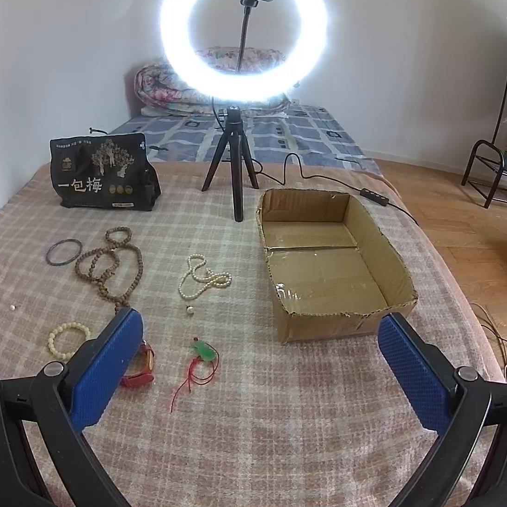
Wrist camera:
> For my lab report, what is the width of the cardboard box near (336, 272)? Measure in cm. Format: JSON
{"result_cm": 18.2}
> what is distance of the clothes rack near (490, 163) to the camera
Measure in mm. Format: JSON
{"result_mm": 1425}
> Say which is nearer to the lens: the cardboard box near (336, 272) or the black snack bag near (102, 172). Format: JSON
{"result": "cardboard box"}
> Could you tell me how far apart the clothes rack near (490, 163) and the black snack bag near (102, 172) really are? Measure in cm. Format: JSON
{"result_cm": 213.2}
